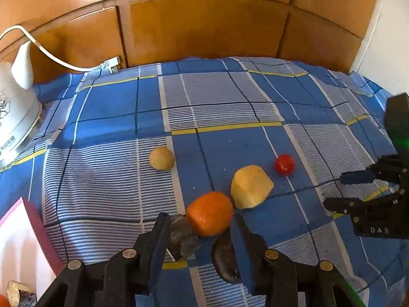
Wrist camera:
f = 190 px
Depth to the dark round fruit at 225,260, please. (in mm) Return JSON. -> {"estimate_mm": 130}
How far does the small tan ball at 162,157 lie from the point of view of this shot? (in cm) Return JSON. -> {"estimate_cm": 19.6}
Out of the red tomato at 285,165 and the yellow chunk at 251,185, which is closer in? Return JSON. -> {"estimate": "yellow chunk"}
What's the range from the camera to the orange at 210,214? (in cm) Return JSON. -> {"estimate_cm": 14.9}
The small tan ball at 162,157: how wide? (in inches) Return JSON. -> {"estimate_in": 1.1}
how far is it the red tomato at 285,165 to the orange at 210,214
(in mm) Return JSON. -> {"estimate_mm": 114}
